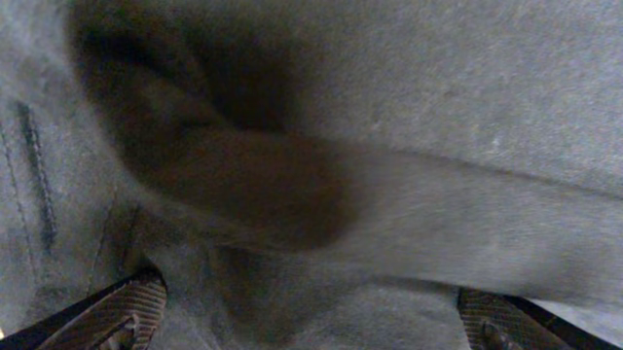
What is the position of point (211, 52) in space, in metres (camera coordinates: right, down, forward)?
(-0.026, -0.032, 0.081)

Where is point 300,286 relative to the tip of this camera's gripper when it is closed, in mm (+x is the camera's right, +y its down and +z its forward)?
(-3, 0, 1)

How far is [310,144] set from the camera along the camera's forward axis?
3.47 inches

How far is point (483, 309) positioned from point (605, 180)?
5.1cm

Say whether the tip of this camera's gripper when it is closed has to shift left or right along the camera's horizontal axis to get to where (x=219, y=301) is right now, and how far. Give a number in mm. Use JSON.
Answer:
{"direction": "left", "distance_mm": 28}

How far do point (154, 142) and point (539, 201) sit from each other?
0.109 metres

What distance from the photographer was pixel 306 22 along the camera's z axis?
0.256 feet

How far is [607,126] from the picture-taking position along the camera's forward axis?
0.085 meters

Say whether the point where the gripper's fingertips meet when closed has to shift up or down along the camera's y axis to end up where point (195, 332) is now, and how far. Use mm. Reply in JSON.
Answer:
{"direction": "down", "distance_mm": 18}

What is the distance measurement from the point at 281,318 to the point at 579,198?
0.094 m

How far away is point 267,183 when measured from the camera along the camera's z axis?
0.292ft

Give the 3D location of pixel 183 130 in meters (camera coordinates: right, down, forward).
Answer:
(-0.035, -0.012, 0.087)

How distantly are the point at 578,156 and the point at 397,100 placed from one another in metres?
0.054

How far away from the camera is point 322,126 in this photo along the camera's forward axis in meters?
0.085

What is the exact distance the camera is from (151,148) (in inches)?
3.41

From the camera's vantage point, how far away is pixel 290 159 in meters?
0.088

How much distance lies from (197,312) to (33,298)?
1.98 inches

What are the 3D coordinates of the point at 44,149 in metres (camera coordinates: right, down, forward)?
(-0.077, -0.008, 0.090)

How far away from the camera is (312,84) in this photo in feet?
0.270

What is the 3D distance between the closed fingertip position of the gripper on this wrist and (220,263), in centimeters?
2.8

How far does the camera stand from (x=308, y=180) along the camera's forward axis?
3.50 inches

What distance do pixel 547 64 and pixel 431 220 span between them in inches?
1.97
